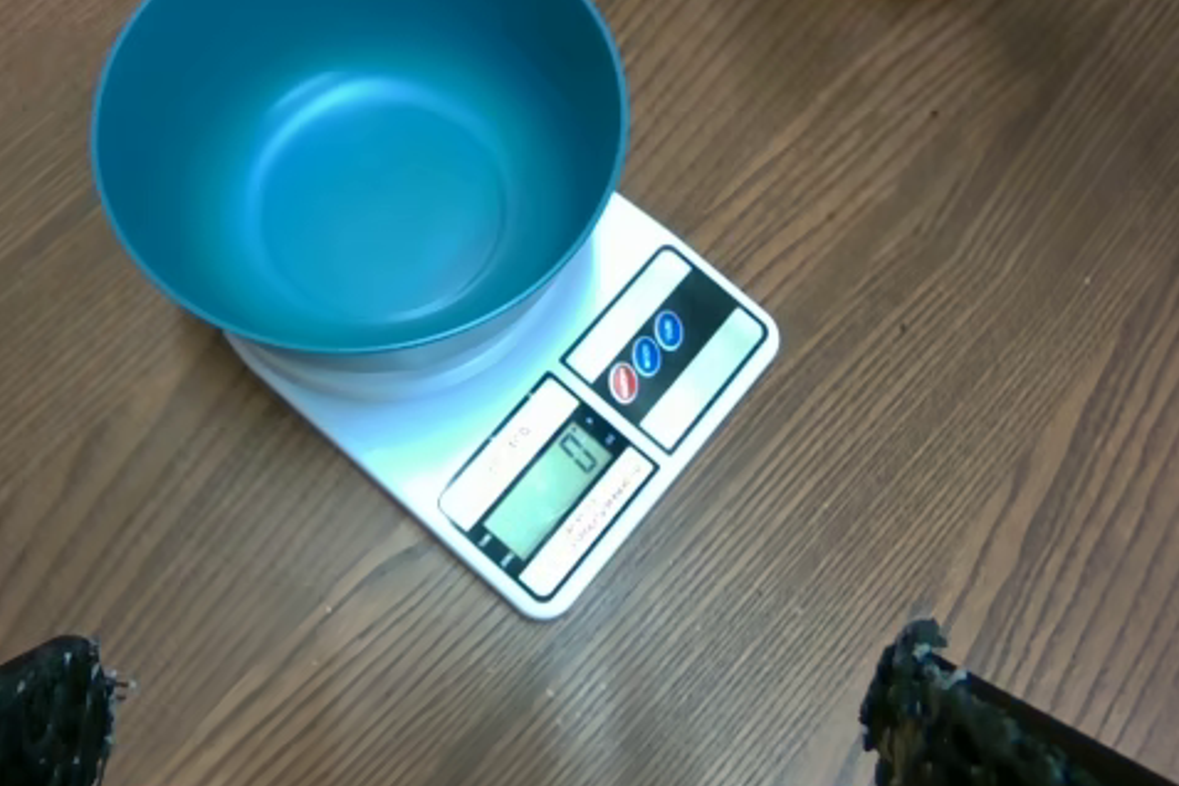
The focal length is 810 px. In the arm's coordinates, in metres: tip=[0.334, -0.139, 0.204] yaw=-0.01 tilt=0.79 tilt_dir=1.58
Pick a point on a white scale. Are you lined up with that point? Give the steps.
White scale: pixel (527, 443)
Going straight down, the gripper lands at: (506, 680)
Gap right in the image ≈ 0.008 m
Gap up in the image ≈ 0.084 m
Image right, in the arm's axes = (cos(yaw), sin(yaw)) = (cos(-0.01), sin(-0.01)) = (1.000, -0.010)
Image up, in the arm's axes = (-sin(yaw), cos(yaw)) = (0.010, 1.000)
Move = gap right × image right + gap up × image up = 0.008 × (1.000, -0.010) + 0.084 × (0.010, 1.000) = (0.009, 0.084) m
Goal = tip + move = (0.334, -0.139) + (0.009, 0.084) = (0.343, -0.055) m
Length of the move = √(0.009² + 0.084²) = 0.084 m
Lined up (within 0.02 m)? 0.084 ≥ 0.02, so no
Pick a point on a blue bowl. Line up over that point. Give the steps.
Blue bowl: pixel (362, 124)
Going straight down, the gripper lands at: (506, 680)
Gap right in the image ≈ -0.058 m
Gap up in the image ≈ 0.207 m
Image right, in the arm's axes = (cos(yaw), sin(yaw)) = (cos(-0.01), sin(-0.01)) = (1.000, -0.010)
Image up, in the arm's axes = (-sin(yaw), cos(yaw)) = (0.010, 1.000)
Move = gap right × image right + gap up × image up = -0.058 × (1.000, -0.010) + 0.207 × (0.010, 1.000) = (-0.056, 0.208) m
Goal = tip + move = (0.334, -0.139) + (-0.056, 0.208) = (0.278, 0.069) m
Length of the move = √((-0.056)² + 0.208²) = 0.215 m
Lined up already (within 0.02 m)? 0.215 ≥ 0.02, so no
